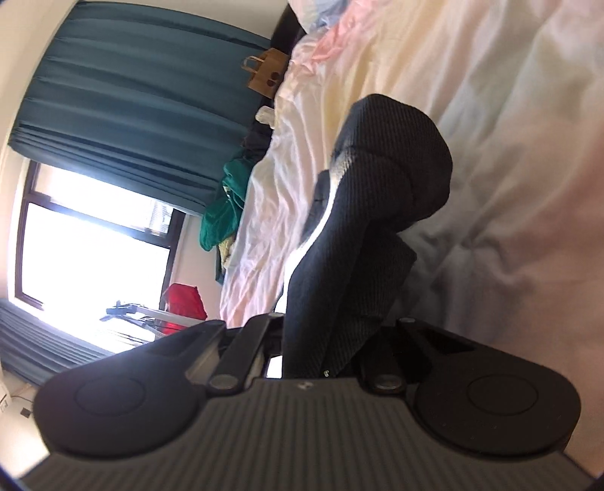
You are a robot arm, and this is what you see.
What's the difference between how far the spot at (424, 310) is and how far the bed sheet at (510, 151) is from the camera?
Compared with the bed sheet at (510, 151), the spot at (424, 310) is farther from the lens by 1.3 inches.
Camera distance of the spot at (136, 82)?
The spot at (136, 82) has a depth from the camera of 51.4 inches.
Distance of the spot at (171, 60) from the lens?
The distance from the camera to the spot at (171, 60) is 53.4 inches.
Compare the spot at (295, 70) with the spot at (480, 179): which one is closer to the camera?
Between the spot at (480, 179) and the spot at (295, 70), the nearer to the camera turns out to be the spot at (480, 179).
